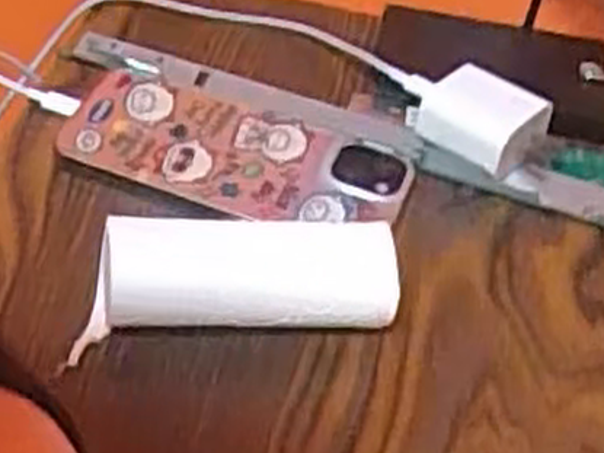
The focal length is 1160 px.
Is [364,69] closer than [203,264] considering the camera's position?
No

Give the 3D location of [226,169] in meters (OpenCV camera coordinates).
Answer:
(-0.031, -0.024, 0.479)

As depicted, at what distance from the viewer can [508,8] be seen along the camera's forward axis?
660mm

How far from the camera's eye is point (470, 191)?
498 millimetres

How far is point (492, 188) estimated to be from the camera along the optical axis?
497mm

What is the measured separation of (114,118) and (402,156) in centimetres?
12.4

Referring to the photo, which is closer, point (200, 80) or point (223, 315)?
point (223, 315)

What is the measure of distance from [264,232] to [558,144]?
152mm

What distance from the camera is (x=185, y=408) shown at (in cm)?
42.3

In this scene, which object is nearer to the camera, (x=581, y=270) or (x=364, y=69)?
(x=581, y=270)

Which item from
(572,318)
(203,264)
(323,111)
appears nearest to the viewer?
(203,264)

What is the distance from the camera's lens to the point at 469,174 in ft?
1.630

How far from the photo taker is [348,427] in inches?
16.15

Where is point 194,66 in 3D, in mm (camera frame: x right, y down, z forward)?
(-50, -74, 532)

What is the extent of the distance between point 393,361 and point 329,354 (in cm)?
2.3

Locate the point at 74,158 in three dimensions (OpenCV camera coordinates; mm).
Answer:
(-96, -29, 482)

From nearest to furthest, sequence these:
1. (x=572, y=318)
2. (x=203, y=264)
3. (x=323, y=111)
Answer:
(x=203, y=264)
(x=572, y=318)
(x=323, y=111)

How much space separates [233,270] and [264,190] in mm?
71

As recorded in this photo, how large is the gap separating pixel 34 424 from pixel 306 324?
19.4 cm

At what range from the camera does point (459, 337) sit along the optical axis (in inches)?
17.25

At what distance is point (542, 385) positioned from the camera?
1.415ft

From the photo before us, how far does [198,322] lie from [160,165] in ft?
0.269

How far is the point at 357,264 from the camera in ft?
1.357
